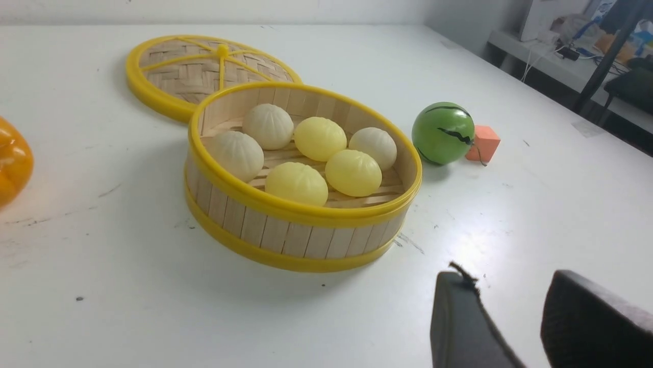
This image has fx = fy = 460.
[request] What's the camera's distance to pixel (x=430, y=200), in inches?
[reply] Around 20.6 in.
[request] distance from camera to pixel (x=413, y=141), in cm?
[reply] Estimated at 58.0 cm.
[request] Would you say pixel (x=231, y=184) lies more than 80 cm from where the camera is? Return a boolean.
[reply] False
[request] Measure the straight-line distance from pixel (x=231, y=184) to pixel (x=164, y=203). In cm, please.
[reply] Approximately 9.1 cm.
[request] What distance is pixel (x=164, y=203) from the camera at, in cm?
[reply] I'd say 40.9 cm.
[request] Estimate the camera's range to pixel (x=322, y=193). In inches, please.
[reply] About 15.5 in.
